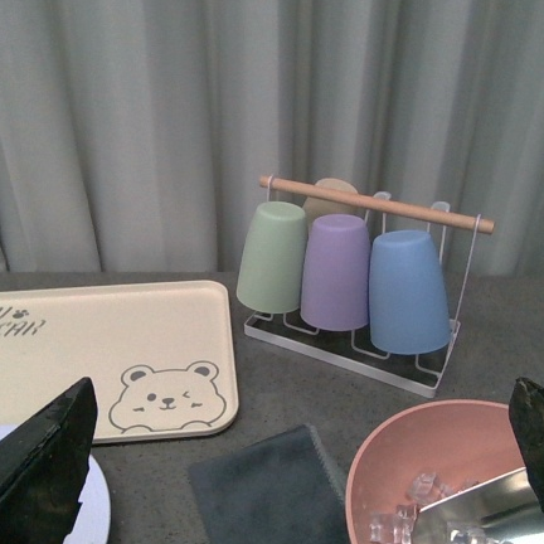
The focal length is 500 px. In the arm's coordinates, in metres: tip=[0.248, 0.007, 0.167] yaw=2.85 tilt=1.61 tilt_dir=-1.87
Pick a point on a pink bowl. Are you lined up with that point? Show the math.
Pink bowl: at (455, 438)
Spot straight below the gripper: below the picture
Error right in the picture ~ 0.139 m
Error up in the picture ~ 0.199 m
Picture right, in the arm's axes = (cos(yaw), sin(yaw)) = (cos(2.85), sin(2.85)) = (-0.958, 0.287)
Picture up, in the arm's axes = (-sin(yaw), cos(yaw)) = (-0.287, -0.958)
Move = error right * picture right + error up * picture up = 0.139 * (-0.958, 0.287) + 0.199 * (-0.287, -0.958) = (-0.190, -0.151) m
Target = tip + move = (0.248, 0.007) + (-0.190, -0.151) = (0.058, -0.144) m
Distance to move = sqrt((-0.190)**2 + (-0.151)**2) = 0.243 m
Lined up (within 0.02 m)? 0.243 >= 0.02, so no
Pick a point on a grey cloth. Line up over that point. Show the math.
Grey cloth: at (270, 498)
Spot straight below the gripper: below the picture
Error right in the picture ~ -0.002 m
Error up in the picture ~ 0.197 m
Picture right, in the arm's axes = (cos(yaw), sin(yaw)) = (cos(2.85), sin(2.85)) = (-0.958, 0.287)
Picture up, in the arm's axes = (-sin(yaw), cos(yaw)) = (-0.287, -0.958)
Move = error right * picture right + error up * picture up = -0.002 * (-0.958, 0.287) + 0.197 * (-0.287, -0.958) = (-0.055, -0.189) m
Target = tip + move = (0.248, 0.007) + (-0.055, -0.189) = (0.193, -0.182) m
Distance to move = sqrt((-0.055)**2 + (-0.189)**2) = 0.197 m
Already lined up (within 0.02 m)? 0.197 >= 0.02, so no
